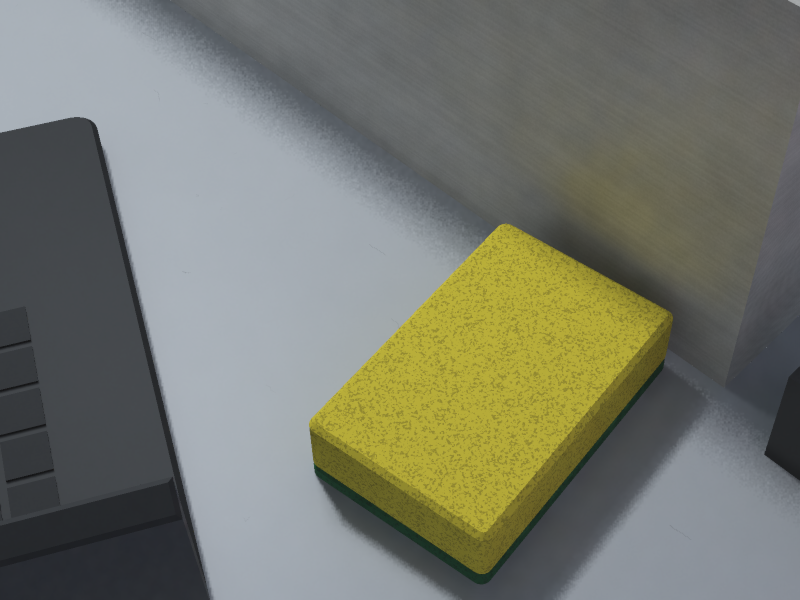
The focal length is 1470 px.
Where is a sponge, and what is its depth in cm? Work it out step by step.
Position in the image: (490, 400)
Endpoints: (383, 520), (589, 268)
Size in pixels = sqrt((589 - 383)^2 + (520 - 268)^2) = 325 px
True size: about 11.5 cm
Distance = focal length * true size / size in pixels = 1470 * 11.5 / 325 = 52.0 cm
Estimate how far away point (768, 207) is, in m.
0.452
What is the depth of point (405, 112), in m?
0.574
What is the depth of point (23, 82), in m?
0.632
